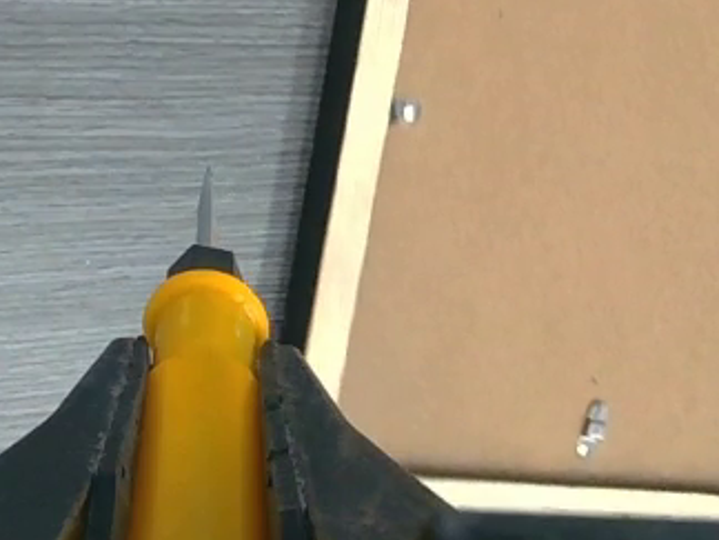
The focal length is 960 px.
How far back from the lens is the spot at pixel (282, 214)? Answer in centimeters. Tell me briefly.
The z-distance from the camera to the spot at pixel (282, 214) is 31.8 cm.

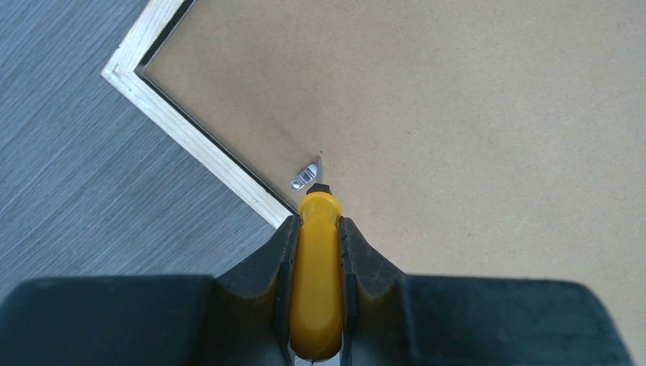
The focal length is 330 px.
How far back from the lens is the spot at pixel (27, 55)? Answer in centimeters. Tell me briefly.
The z-distance from the camera to the spot at pixel (27, 55) is 21.0 cm.

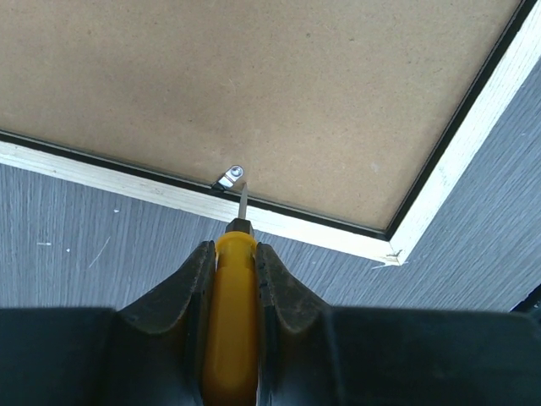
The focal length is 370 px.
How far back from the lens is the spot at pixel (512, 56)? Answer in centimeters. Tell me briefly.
The z-distance from the camera to the spot at pixel (512, 56) is 16.8 cm.

